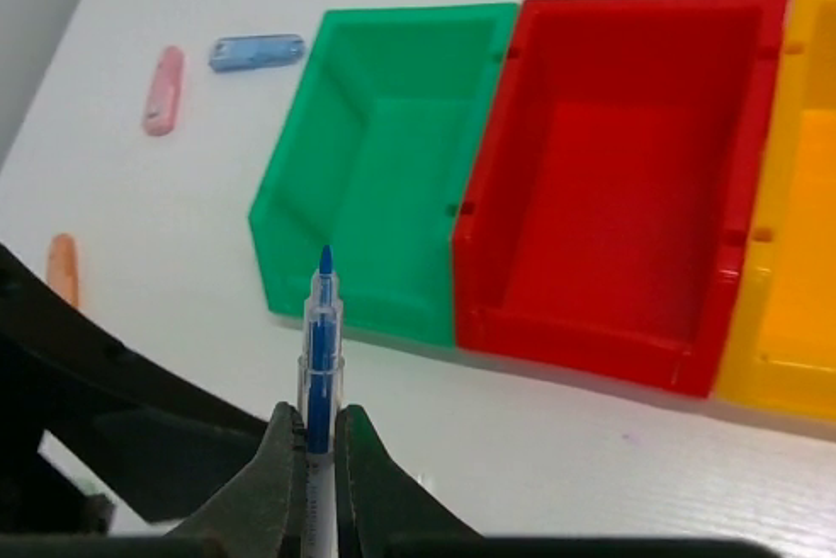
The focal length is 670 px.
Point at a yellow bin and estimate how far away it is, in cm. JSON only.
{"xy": [773, 347], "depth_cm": 27.1}
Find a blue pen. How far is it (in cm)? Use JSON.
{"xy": [320, 359], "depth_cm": 13.7}
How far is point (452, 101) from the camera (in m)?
0.433
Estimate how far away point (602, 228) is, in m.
0.366
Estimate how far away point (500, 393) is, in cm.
36.1
